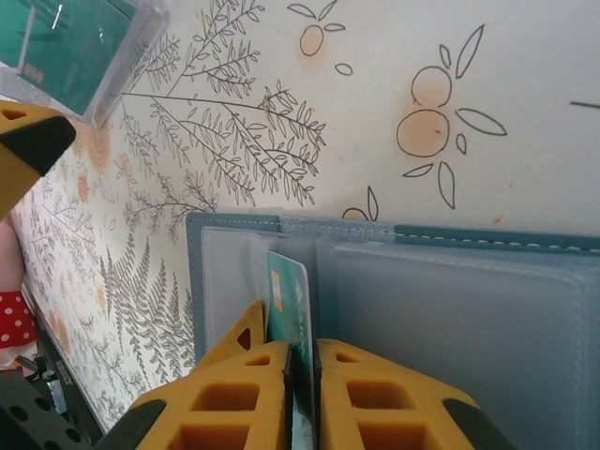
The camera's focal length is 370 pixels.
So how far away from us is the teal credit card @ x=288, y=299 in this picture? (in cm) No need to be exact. About 10 cm from the camera.
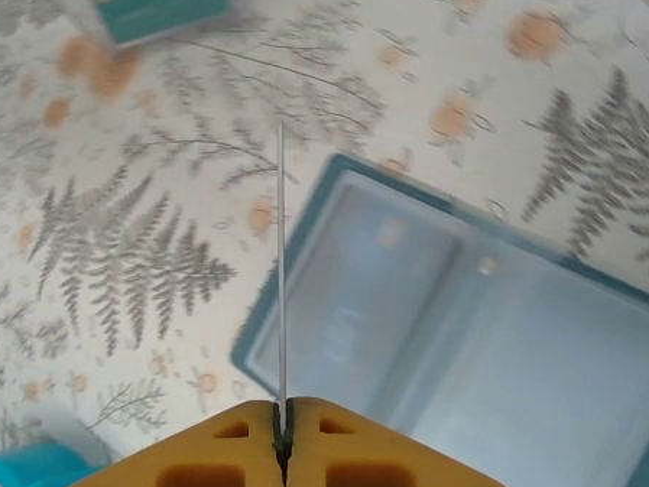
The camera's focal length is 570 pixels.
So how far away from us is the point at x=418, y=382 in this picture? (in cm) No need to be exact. About 21 cm from the camera.
